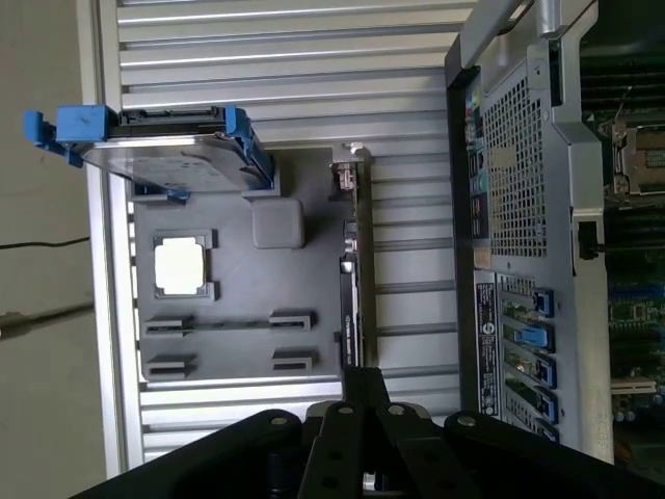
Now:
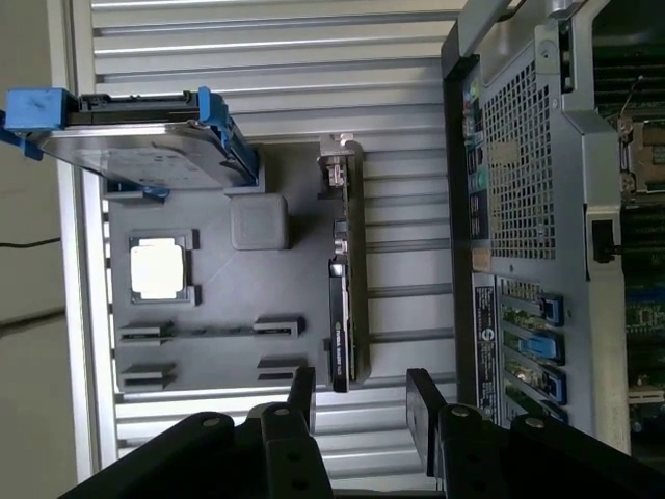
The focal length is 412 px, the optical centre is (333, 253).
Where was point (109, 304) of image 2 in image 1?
[134, 299]
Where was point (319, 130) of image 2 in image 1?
[330, 136]
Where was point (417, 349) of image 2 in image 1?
[422, 342]
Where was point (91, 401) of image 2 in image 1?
[118, 389]
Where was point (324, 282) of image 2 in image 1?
[335, 278]
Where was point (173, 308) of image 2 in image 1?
[193, 302]
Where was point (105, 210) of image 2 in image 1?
[130, 211]
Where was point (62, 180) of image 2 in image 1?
[91, 184]
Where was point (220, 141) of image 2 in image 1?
[243, 150]
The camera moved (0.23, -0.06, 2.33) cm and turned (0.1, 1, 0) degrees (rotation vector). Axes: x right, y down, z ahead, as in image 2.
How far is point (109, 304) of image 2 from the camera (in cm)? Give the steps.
Same point in image 1: (134, 299)
Lens distortion: small
Without the rotation = (134, 299) rotated by (-0.1, -1, 0) degrees = (125, 300)
Shift in x = 125 - 109 = 16 px
Pixels from centre = 125 - 333 = -208 px
Depth = (focal length · move right - pixels from centre · move ahead) / shift = (412 · 0.23 - (-208) · 2.33) / 16 = (94.76 - (-484.64)) / 16 = 579.4 / 16 = 36.2 cm
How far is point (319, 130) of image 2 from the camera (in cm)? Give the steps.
Same point in image 1: (330, 136)
Lens distortion: small
Without the rotation = (330, 136) rotated by (-0.1, -1, 0) degrees = (323, 137)
Shift in y = 137 - 130 = 7 px, too small to triangulate
Estimated depth ≈ 35.4 cm
